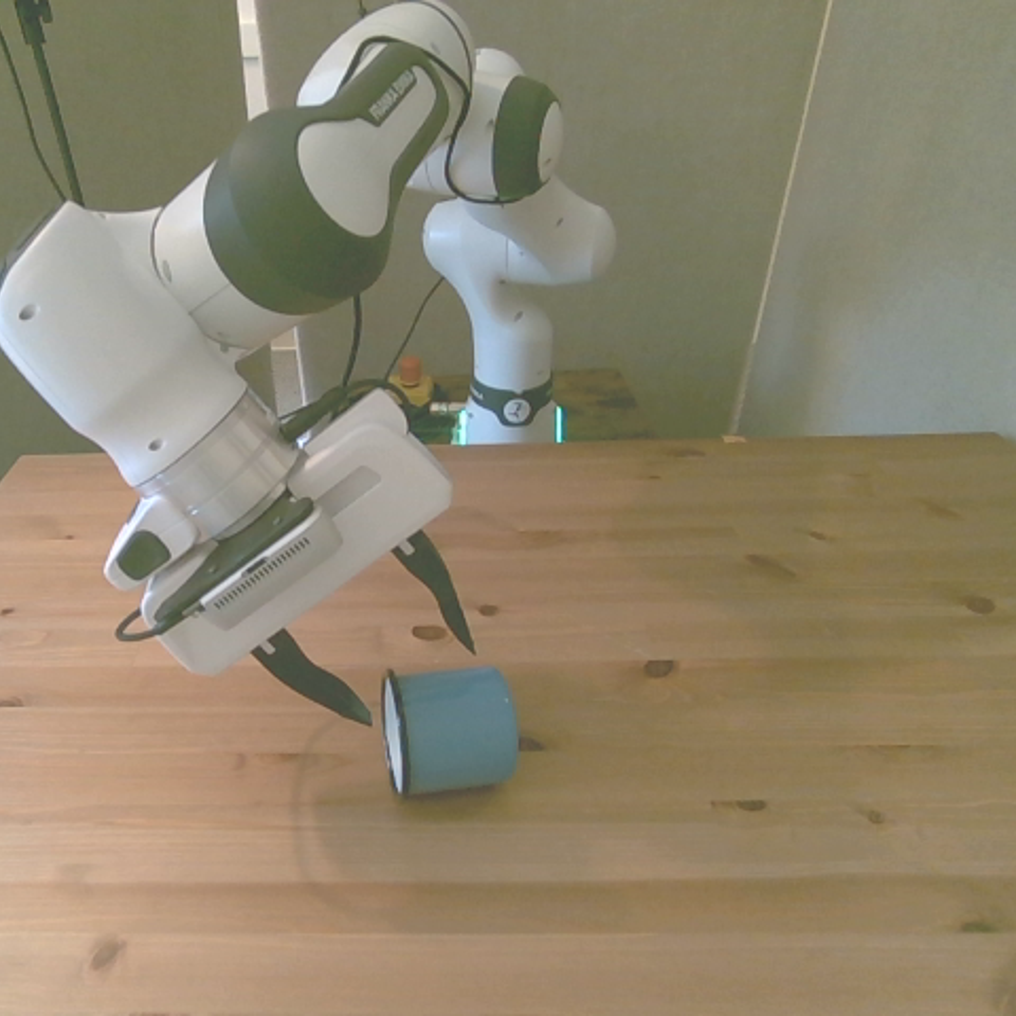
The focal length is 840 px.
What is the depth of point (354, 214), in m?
0.417
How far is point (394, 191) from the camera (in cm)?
46.5
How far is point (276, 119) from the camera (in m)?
0.416
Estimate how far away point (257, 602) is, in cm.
50.0
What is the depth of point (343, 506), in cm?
48.0
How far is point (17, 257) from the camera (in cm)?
39.9
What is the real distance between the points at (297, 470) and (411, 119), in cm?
23.2
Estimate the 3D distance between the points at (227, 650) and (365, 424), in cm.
16.7
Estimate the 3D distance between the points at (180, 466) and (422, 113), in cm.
27.8
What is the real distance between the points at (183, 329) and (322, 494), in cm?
11.8
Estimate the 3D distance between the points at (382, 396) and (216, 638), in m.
0.177
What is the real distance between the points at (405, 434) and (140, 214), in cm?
19.3
